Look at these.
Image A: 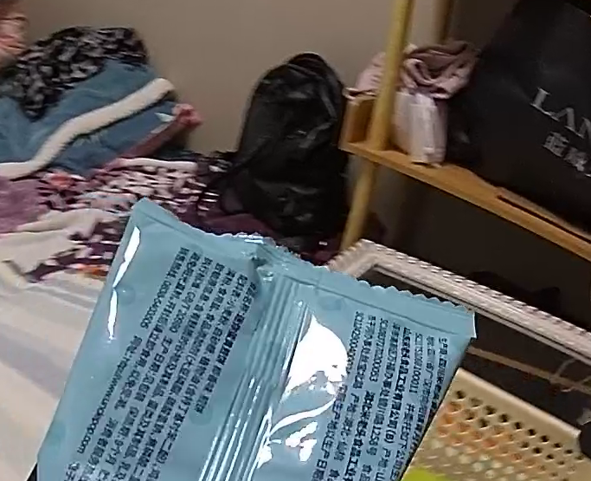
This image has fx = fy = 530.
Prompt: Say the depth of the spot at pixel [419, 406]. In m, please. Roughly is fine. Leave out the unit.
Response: 0.10

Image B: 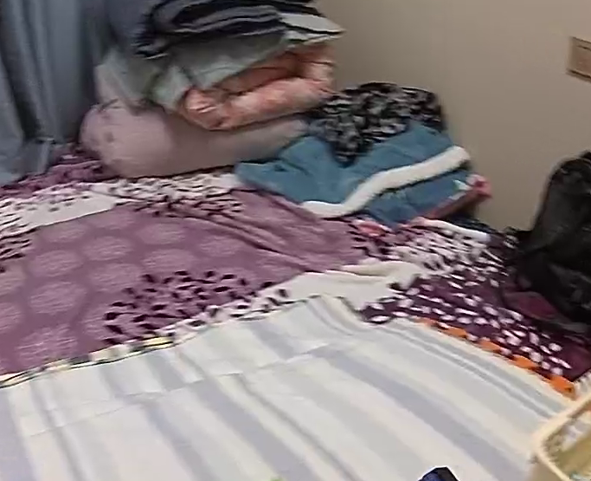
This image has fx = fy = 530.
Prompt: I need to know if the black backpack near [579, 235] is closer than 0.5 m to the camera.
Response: No

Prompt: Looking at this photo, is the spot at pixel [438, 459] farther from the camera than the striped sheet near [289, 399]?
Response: No

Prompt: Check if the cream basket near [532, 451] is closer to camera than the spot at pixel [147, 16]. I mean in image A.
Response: Yes

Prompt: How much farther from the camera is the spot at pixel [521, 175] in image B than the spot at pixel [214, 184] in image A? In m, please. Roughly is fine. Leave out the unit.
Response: 0.22

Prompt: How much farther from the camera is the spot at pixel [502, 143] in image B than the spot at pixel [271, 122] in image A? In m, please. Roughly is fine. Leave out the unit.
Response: 0.32

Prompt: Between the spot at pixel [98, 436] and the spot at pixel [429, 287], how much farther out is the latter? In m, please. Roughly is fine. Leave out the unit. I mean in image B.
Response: 0.50

